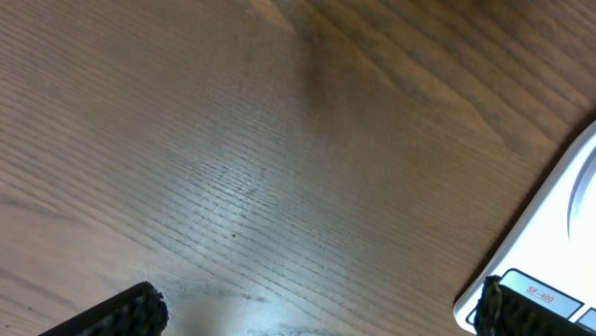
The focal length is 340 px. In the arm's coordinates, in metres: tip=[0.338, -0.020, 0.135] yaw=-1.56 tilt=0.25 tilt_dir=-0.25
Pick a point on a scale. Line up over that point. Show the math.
Scale: pixel (556, 262)
Where the gripper would land: (306, 189)
Gap right in the image ≈ 0.173 m
Gap up in the image ≈ -0.048 m
Image right, in the arm's axes = (cos(yaw), sin(yaw)) = (cos(-1.56), sin(-1.56)) = (0.011, -1.000)
Image up, in the arm's axes = (-sin(yaw), cos(yaw)) = (1.000, 0.011)
Move = gap right * image right + gap up * image up = 0.173 * (0.011, -1.000) + (-0.048) * (1.000, 0.011) = (-0.046, -0.174) m
Goal = tip + move = (0.338, -0.020) + (-0.046, -0.174) = (0.292, -0.194) m
Distance to move = sqrt((-0.046)^2 + (-0.174)^2) = 0.180 m
Lined up before the move (within 0.02 m)? 0.180 >= 0.02, so no
